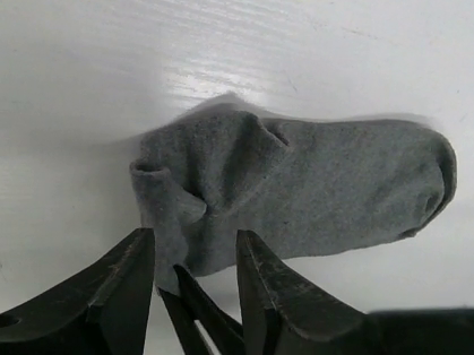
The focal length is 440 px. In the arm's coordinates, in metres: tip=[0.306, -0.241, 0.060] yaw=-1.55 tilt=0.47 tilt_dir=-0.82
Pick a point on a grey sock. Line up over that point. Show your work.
Grey sock: at (317, 188)
Spot straight below the gripper: (162, 180)
Error right in the picture ≈ 0.082 m
Error up in the picture ≈ -0.029 m
Picture right, in the arm's axes = (cos(yaw), sin(yaw)) = (cos(-1.55), sin(-1.55)) = (0.021, -1.000)
Picture up, in the arm's axes = (-sin(yaw), cos(yaw)) = (1.000, 0.021)
Move = error right × picture right + error up × picture up = 0.082 × (0.021, -1.000) + (-0.029) × (1.000, 0.021) = (-0.027, -0.083) m
New position = tip + move = (0.306, -0.241) + (-0.027, -0.083) = (0.279, -0.324) m
Length of the move = √((-0.027)² + (-0.083)²) = 0.087 m
Lined up before moving (within 0.02 m)? 0.087 ≥ 0.02, so no
